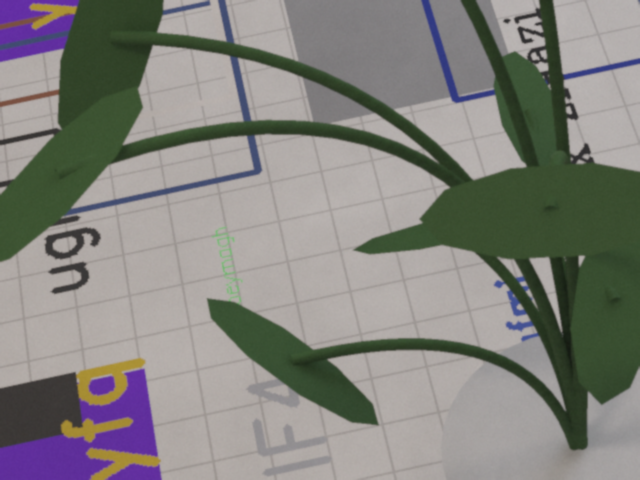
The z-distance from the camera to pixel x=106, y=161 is 52.2 cm.
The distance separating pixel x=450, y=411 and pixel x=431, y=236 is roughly 8.3 cm.
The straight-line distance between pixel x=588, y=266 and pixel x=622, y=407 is 13.1 cm.
